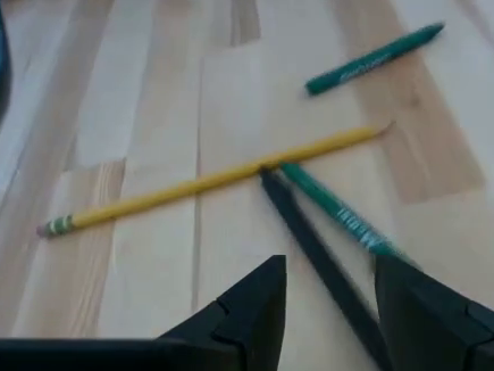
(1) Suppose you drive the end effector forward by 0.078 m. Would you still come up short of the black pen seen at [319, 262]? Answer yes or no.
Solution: No
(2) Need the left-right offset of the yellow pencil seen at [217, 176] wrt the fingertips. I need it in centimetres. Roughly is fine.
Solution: Left: 5 cm
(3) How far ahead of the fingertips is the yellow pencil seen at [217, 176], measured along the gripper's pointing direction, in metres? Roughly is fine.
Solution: 0.09 m
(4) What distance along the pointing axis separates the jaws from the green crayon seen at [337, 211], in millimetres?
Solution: 57 mm
